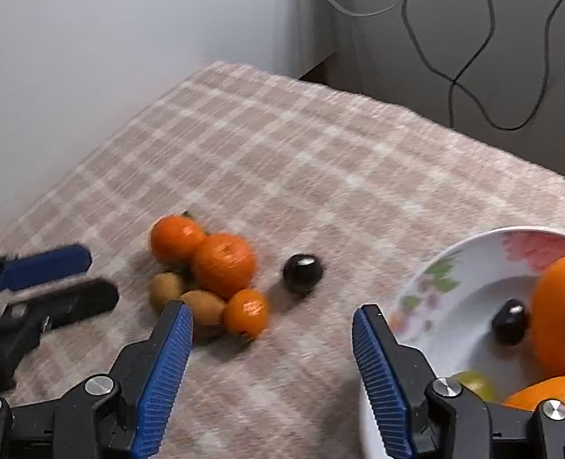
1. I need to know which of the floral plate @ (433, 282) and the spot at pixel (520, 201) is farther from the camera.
The spot at pixel (520, 201)
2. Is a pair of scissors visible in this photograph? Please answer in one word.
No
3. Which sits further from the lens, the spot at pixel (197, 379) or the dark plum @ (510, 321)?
The spot at pixel (197, 379)
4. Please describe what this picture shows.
Black and blue gripper fingers are positioned over a checkered surface holding a cluster of small orange and brownish round items, a separate black one, and a floral-patterned plate with more round items on it.
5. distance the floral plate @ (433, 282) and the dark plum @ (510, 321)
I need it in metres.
0.047 metres
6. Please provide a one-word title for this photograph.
Fruit
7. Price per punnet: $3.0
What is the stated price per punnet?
The stated price is $3.0 per punnet.
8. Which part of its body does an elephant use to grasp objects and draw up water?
Its trunk
